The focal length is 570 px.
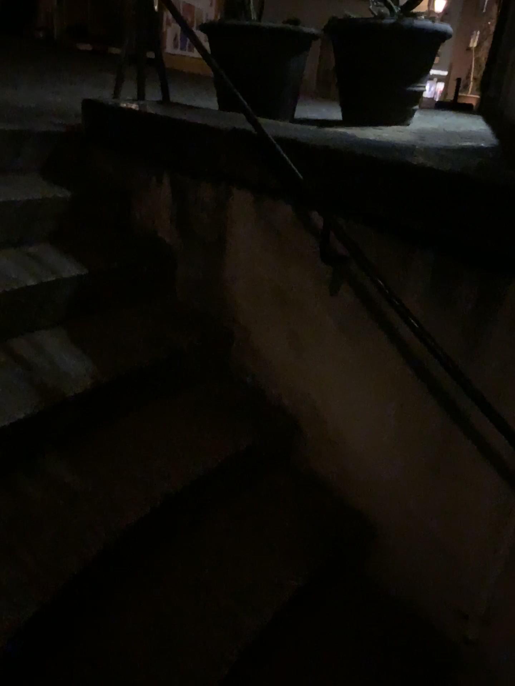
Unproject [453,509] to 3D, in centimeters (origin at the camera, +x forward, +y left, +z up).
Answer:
(144, -50, -44)

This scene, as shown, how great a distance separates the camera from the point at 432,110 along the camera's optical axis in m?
3.38

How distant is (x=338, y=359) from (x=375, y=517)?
470 millimetres

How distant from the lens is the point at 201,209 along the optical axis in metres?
1.91

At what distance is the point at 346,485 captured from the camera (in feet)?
5.58

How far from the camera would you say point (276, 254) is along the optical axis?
169cm

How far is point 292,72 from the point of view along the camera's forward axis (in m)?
2.34

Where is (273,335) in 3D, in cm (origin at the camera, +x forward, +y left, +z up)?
(177, -5, 0)

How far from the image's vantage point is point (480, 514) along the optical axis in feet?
4.55

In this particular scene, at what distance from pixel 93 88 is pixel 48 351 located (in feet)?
10.3

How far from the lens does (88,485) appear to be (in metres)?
1.40

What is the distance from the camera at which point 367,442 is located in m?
1.60

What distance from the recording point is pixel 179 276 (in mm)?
2074

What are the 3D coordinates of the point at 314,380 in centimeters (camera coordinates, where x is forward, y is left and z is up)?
(169, -17, -13)
